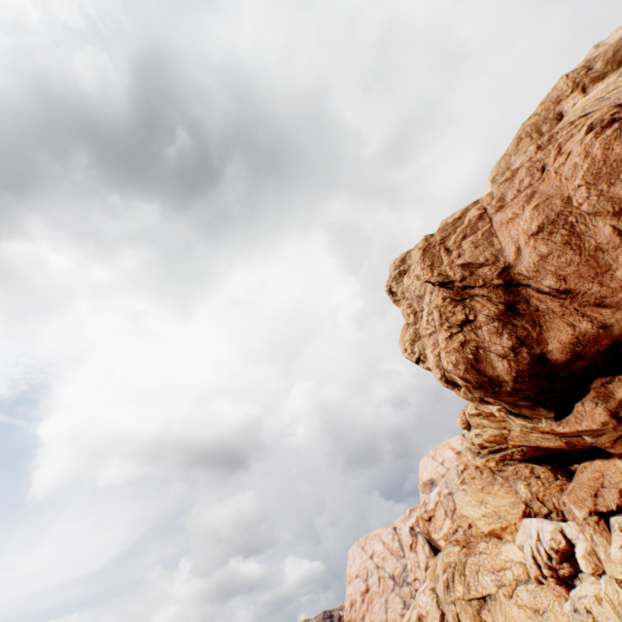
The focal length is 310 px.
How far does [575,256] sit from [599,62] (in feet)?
74.5

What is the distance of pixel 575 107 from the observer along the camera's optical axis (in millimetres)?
22141

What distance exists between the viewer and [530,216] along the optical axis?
16.3 meters

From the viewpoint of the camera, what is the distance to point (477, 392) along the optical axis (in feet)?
64.4

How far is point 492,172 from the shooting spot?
3025 centimetres

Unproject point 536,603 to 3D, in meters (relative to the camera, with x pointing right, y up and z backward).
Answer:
(34.33, -44.37, -47.25)

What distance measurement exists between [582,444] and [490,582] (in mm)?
31938

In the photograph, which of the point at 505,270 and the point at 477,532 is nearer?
the point at 505,270

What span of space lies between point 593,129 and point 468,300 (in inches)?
402

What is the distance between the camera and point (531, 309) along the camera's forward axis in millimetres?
17094

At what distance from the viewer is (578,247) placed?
14.6 metres

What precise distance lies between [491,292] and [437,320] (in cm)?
393

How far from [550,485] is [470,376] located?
47.2 m

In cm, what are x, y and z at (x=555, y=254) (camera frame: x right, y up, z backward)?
(1201, 279, -1528)

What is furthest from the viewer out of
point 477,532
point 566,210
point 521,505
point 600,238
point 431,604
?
point 477,532

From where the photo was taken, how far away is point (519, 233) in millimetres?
16766

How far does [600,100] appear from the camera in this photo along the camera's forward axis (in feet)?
62.2

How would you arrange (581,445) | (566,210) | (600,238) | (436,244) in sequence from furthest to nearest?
(581,445) → (436,244) → (566,210) → (600,238)

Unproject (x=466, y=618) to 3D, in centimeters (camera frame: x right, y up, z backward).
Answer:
(2704, -5366, -5425)

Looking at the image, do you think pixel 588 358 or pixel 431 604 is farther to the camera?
pixel 431 604

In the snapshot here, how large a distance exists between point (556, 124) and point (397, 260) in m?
17.5

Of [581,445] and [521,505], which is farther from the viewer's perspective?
[521,505]

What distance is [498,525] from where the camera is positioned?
57688 mm
